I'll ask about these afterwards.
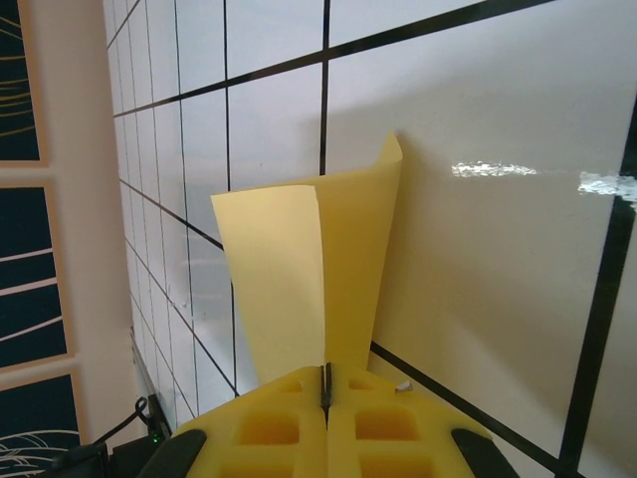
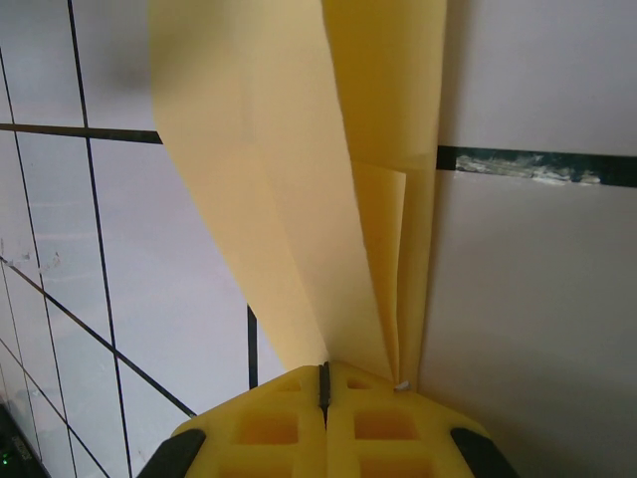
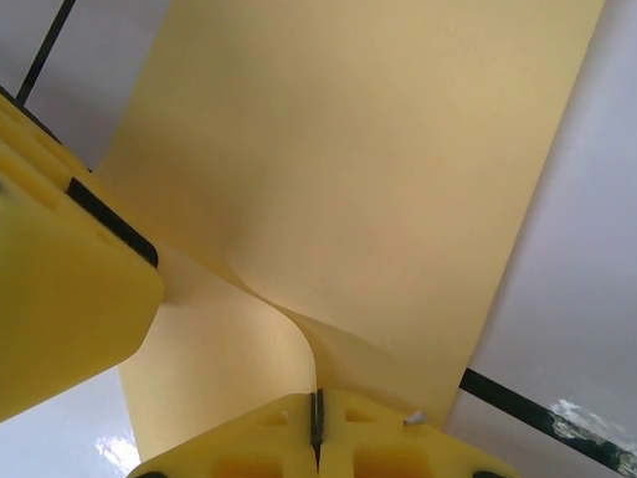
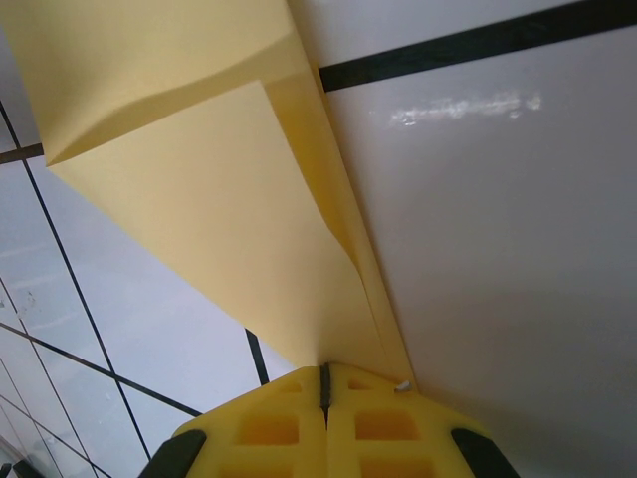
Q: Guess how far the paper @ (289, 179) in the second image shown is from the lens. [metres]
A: Depth: 0.087m.
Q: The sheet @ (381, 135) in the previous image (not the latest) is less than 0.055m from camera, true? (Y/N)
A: N
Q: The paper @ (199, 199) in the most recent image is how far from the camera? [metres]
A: Roughly 0.095m.
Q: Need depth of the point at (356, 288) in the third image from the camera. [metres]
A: I'd estimate 0.098m.
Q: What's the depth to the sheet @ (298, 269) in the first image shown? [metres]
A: It's roughly 0.117m from the lens.
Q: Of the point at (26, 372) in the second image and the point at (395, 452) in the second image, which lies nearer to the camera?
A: The point at (395, 452) in the second image sits closer.
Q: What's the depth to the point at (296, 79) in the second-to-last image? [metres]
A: Roughly 0.109m.
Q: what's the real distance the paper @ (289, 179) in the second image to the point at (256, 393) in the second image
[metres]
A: Roughly 0.045m in a straight line.
